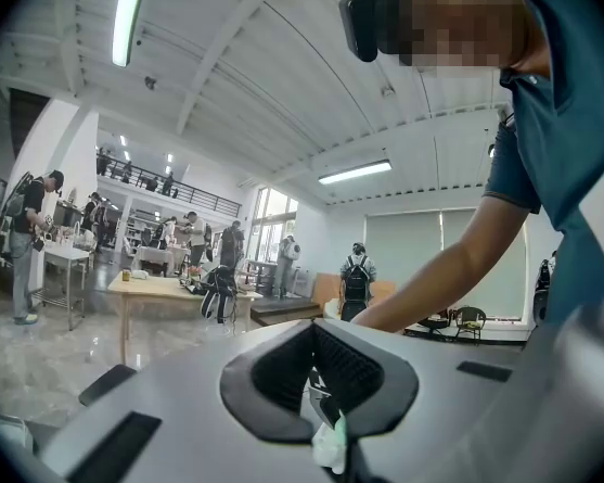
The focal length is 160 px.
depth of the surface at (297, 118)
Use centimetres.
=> 169.5 centimetres, roughly.
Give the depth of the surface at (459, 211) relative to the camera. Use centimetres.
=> I'd estimate 242.1 centimetres.
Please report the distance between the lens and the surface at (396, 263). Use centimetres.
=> I'd estimate 320.8 centimetres.
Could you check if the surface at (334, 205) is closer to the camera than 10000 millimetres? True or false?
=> true
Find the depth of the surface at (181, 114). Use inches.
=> 56.7 inches, roughly.
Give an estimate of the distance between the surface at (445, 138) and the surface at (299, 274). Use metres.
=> Roughly 4.064 metres in a straight line.
